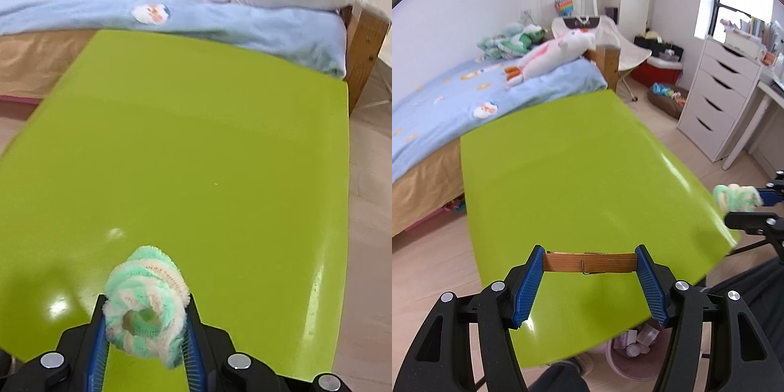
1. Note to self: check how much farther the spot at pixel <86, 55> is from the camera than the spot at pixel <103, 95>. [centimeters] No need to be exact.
about 7 centimetres
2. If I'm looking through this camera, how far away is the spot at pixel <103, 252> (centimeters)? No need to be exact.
about 28 centimetres
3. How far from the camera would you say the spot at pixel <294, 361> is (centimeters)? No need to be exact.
about 24 centimetres
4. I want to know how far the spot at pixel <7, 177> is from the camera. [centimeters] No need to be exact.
about 33 centimetres
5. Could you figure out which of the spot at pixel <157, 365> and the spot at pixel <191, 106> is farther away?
the spot at pixel <191, 106>
